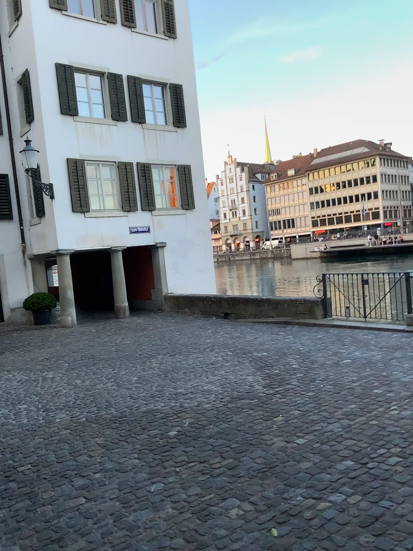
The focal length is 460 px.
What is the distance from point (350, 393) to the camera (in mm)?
4676

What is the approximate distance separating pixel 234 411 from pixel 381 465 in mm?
1651

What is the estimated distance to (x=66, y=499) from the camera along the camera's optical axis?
10.1 feet

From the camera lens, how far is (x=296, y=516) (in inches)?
102

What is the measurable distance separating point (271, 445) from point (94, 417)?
1.97 metres

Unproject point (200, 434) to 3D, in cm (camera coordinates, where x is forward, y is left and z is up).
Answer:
(396, 5, -143)

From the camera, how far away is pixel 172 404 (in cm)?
485

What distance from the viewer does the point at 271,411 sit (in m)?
4.41

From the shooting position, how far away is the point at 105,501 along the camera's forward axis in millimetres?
2984

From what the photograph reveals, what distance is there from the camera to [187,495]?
9.69 ft

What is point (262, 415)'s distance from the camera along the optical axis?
14.1 feet

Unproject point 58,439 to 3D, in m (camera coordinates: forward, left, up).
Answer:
(4.18, 1.35, -1.55)

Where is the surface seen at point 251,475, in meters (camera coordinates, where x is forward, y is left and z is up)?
(3.13, -0.32, -1.41)

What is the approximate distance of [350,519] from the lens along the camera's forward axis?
2.54 meters
